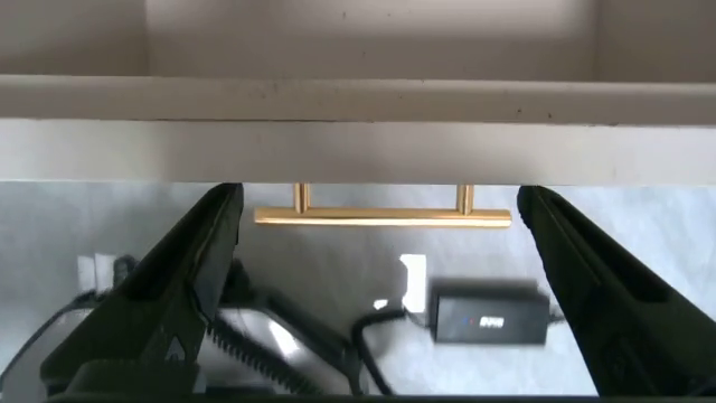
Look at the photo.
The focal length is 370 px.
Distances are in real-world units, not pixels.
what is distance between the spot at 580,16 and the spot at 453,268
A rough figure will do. 51cm.
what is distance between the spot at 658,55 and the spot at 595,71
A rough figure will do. 6cm.
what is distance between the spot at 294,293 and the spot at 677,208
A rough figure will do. 75cm.
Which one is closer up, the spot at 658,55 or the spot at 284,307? The spot at 658,55.
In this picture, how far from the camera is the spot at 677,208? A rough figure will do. 69cm.
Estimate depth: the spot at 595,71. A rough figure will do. 26cm.
